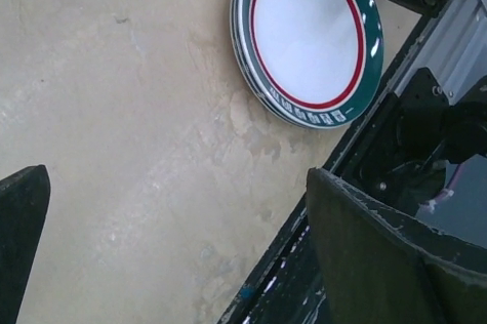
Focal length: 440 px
Q: Is the white teal-rimmed plate located at (x=305, y=12) on the left or right of the gripper as seen in the photo?
A: right
